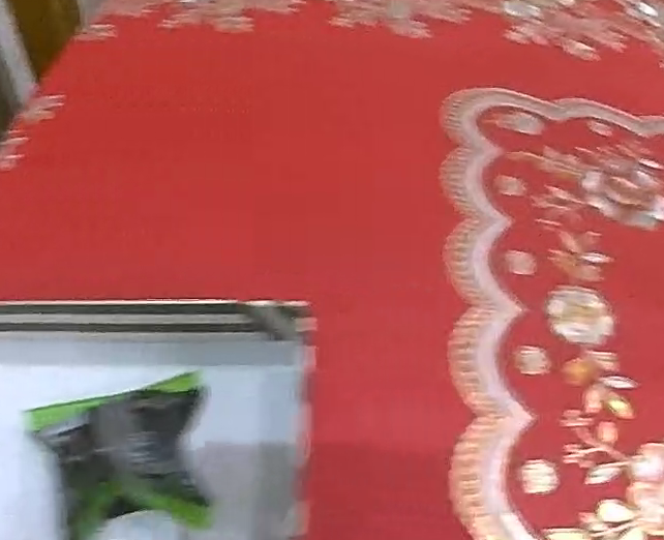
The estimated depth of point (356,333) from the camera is 9.0 inches.
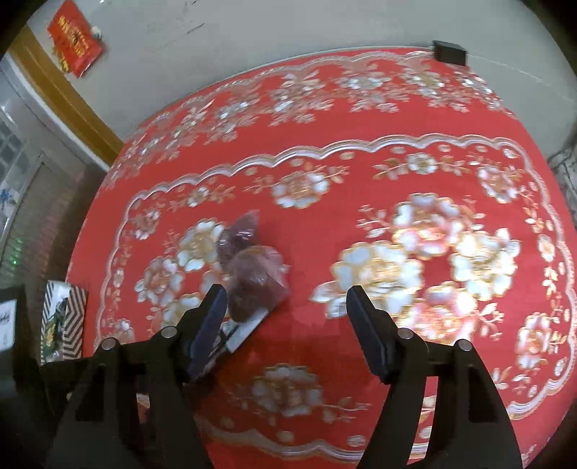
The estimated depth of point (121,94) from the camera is 16.3 inches.
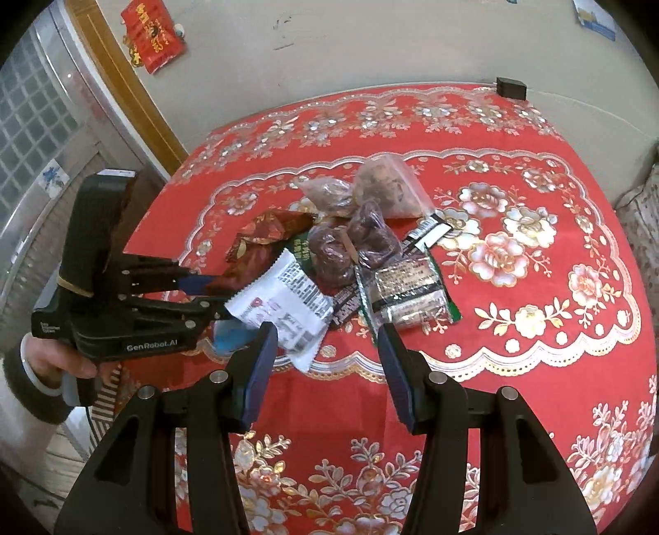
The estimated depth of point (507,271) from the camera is 7.1 inches.
